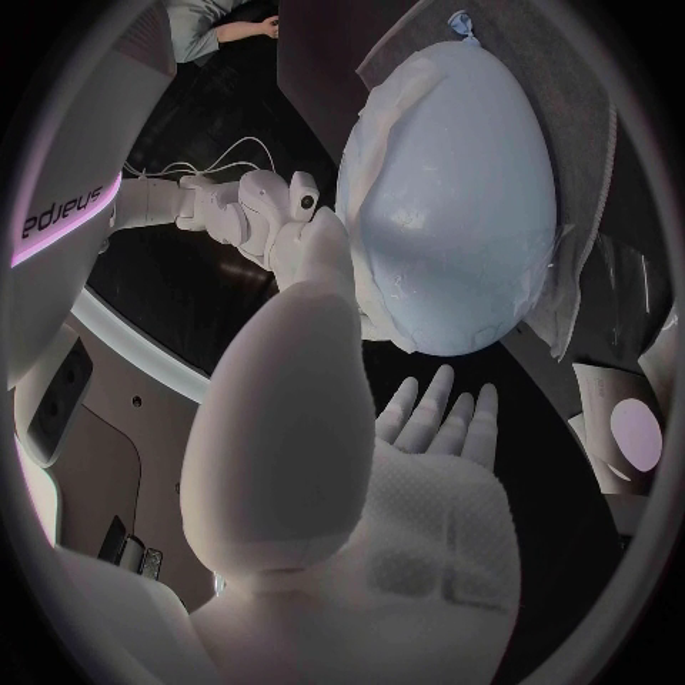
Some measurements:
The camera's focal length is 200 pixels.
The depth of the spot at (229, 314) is 118 centimetres.
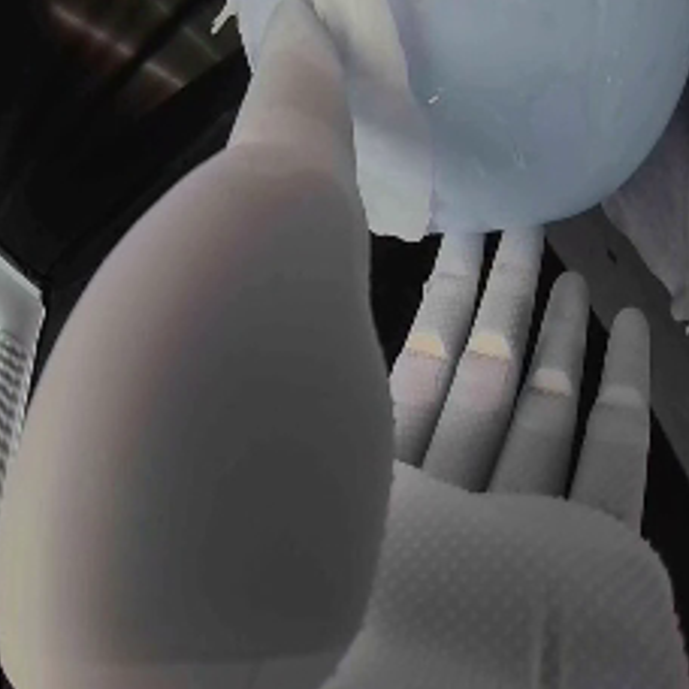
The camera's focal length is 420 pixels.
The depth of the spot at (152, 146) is 116 centimetres.
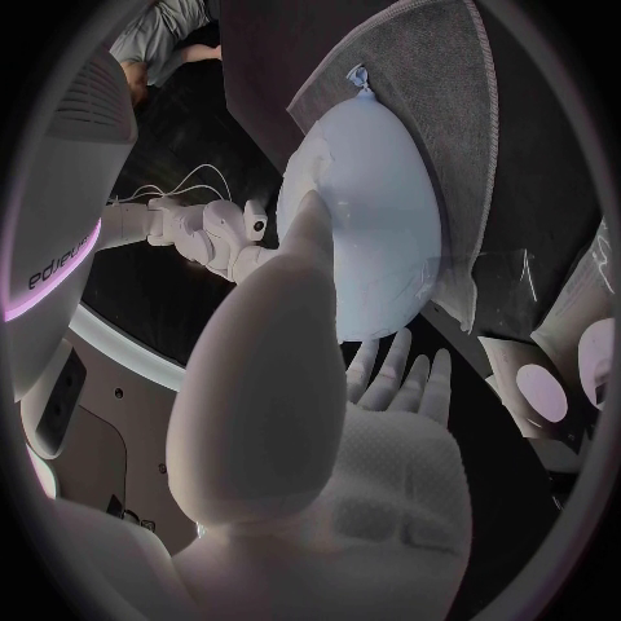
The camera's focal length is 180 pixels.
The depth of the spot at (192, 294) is 110 centimetres.
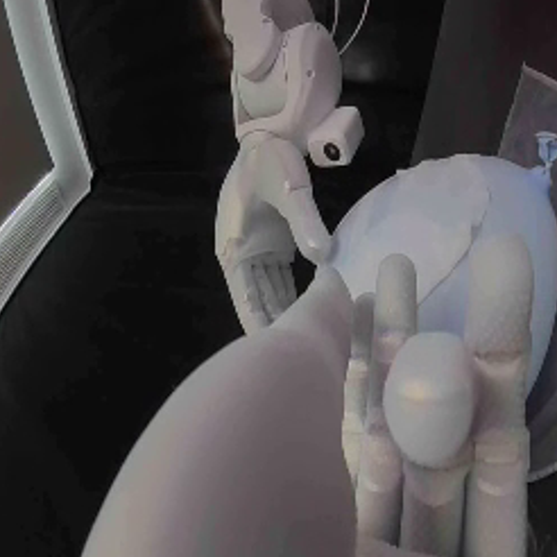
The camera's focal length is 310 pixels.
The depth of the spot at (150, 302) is 109 centimetres.
